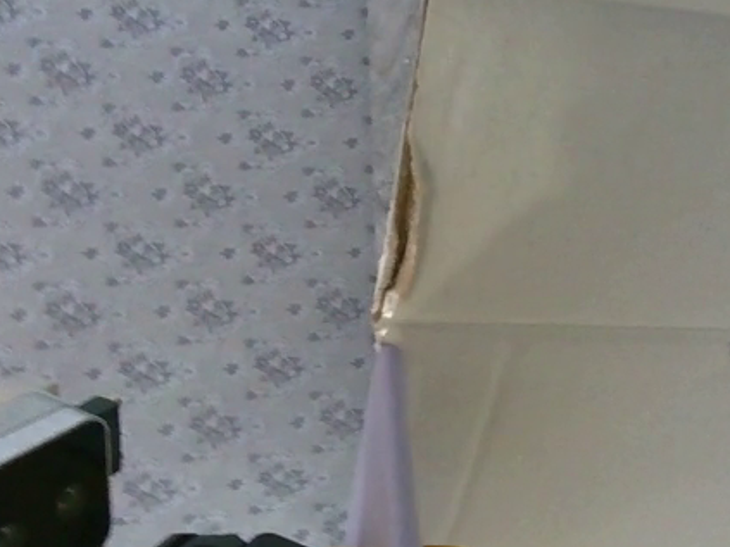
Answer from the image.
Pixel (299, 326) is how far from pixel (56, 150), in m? Somewhere around 0.289m.
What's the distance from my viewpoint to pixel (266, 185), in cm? Roughly 70.5cm.
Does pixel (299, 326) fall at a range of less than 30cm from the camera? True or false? False.
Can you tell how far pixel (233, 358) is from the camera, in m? Maybe 0.680m.
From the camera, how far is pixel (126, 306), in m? Roughly 0.663m.
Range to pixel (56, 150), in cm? Estimated at 66.5cm.
